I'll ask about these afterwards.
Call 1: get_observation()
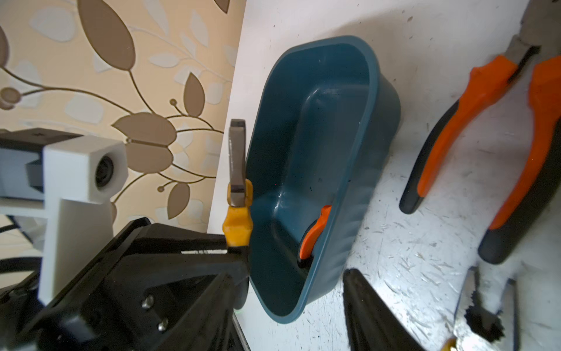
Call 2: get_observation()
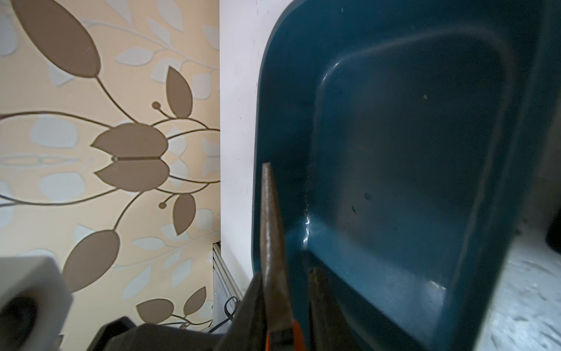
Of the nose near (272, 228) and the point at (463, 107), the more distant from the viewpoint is the point at (463, 107).
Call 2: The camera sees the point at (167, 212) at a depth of 20.9 in.
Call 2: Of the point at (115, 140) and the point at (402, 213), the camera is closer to the point at (402, 213).
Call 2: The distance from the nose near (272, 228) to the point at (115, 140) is 20.6 in.
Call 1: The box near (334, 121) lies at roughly 8.9 in from the camera.
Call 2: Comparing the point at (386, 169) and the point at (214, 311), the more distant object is the point at (214, 311).
